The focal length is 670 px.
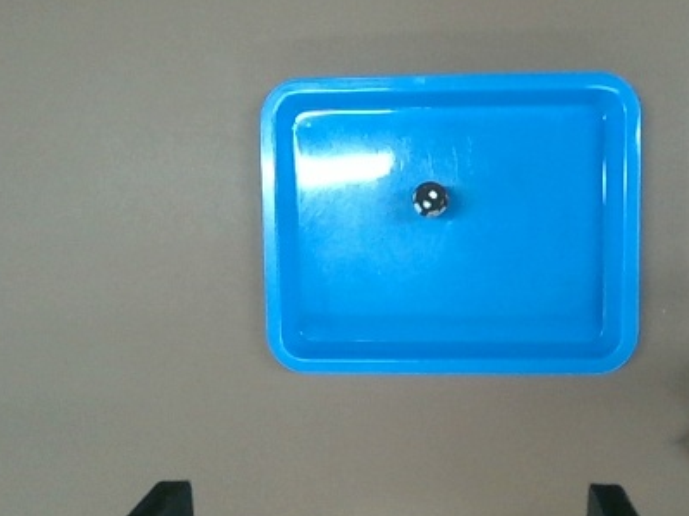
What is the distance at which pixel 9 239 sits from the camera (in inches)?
27.02

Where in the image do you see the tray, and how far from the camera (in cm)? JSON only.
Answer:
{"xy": [451, 347], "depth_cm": 61.4}

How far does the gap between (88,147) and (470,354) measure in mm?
408

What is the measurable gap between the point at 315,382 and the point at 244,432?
0.086 m

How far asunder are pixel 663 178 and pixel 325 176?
1.014 ft

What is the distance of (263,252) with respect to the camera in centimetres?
62.2

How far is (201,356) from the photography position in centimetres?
66.2

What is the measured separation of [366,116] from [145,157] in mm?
212

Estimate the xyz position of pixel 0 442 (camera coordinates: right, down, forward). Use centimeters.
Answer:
(-33.7, 18.3, 70.4)

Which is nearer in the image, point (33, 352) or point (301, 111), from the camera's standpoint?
point (301, 111)

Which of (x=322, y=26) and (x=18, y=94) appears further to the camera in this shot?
(x=18, y=94)

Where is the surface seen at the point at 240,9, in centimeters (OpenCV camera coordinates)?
(-9.3, -22.8, 63.1)

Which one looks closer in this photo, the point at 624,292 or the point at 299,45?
the point at 624,292

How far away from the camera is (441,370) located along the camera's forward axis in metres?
0.600

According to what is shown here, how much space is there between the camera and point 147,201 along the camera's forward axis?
2.165 feet

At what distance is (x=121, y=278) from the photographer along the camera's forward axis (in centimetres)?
67.0

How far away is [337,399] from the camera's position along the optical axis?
64.2 centimetres

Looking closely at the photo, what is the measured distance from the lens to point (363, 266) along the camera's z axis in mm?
629
